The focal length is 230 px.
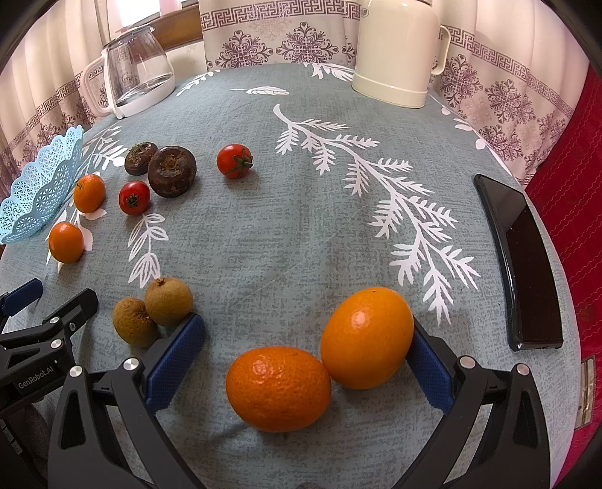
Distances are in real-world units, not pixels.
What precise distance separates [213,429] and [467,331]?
14.2 cm

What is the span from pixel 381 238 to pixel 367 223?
0.01 meters

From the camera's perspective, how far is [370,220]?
145 mm

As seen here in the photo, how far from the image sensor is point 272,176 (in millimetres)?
170

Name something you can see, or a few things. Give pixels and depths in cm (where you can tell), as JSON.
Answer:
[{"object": "dark phone", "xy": [521, 263]}, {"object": "rounder orange", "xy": [367, 337], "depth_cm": 7.6}, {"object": "dimpled orange", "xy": [278, 389], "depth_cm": 6.5}]

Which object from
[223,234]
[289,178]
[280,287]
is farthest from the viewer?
[289,178]

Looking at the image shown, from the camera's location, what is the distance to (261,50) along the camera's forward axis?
40.6 centimetres

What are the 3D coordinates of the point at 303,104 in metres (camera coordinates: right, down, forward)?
(0.005, -0.177, 0.246)

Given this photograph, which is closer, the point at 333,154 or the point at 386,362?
the point at 386,362

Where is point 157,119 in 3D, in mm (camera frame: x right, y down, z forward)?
(-216, -196, 264)

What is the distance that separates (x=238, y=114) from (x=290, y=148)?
10.7cm

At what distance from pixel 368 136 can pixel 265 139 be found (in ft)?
0.34

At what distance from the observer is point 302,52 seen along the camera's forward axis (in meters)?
0.41

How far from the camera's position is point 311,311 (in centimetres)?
11.3

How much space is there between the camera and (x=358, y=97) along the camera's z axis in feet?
0.89

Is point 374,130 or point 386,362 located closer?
point 386,362

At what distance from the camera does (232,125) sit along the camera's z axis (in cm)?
22.2

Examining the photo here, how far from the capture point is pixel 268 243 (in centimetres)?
13.6
